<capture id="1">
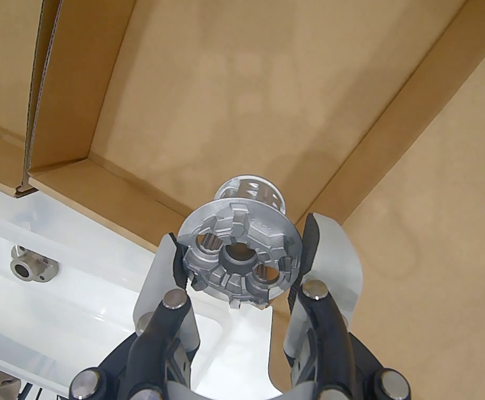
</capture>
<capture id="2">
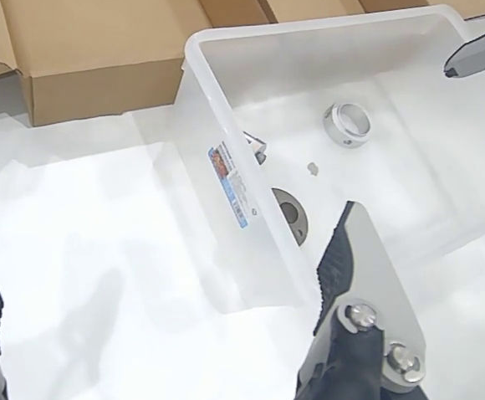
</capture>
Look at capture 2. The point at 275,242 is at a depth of 0.246 metres.
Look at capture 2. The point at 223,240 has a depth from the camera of 0.318 metres.
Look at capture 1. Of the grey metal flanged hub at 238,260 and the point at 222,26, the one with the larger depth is the point at 222,26.
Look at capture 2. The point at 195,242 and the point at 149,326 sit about 0.073 metres from each other.
